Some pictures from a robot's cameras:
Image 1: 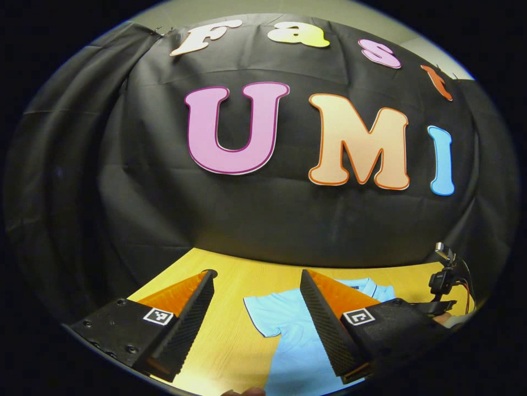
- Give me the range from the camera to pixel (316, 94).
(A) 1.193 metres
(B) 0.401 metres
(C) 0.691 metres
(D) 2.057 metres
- B
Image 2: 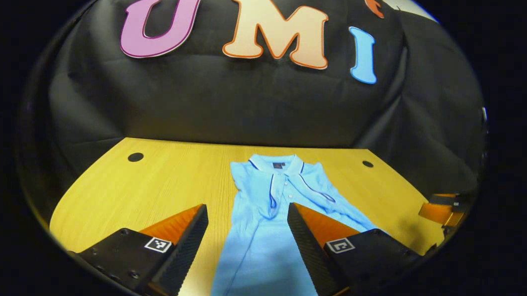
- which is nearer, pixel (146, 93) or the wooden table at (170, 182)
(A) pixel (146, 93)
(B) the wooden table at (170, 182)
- B
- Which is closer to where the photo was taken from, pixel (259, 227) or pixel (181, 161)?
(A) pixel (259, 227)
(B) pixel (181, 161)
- A
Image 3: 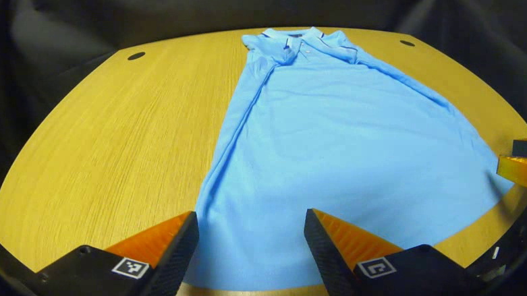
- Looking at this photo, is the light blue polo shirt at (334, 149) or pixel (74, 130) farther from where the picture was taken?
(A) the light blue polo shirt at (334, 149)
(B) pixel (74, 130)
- B
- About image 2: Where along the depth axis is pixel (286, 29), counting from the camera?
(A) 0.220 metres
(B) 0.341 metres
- B
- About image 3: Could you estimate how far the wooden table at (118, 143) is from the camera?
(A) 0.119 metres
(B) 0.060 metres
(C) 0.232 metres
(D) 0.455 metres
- C
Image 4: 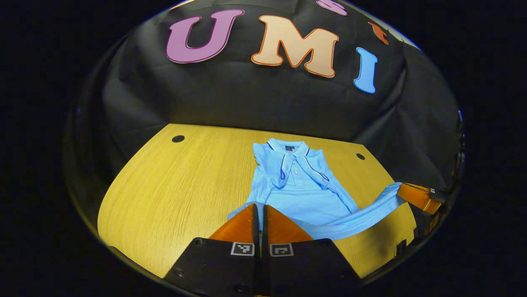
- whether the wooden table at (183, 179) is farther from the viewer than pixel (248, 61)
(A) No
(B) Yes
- A
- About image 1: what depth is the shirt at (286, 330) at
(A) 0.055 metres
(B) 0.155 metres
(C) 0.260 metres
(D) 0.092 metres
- C
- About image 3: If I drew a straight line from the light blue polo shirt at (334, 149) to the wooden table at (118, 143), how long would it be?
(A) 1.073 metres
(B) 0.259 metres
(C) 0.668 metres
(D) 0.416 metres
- B
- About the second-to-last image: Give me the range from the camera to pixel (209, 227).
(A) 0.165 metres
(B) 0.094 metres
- A
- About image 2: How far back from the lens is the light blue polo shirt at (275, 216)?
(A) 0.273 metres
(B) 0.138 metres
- A
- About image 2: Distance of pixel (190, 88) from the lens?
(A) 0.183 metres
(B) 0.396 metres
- B
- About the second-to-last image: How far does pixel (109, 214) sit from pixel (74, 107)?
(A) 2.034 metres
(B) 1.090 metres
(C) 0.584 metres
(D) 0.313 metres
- D
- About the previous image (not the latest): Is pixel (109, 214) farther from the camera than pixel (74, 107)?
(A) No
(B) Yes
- A
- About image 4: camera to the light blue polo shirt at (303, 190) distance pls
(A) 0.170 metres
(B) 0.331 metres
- B
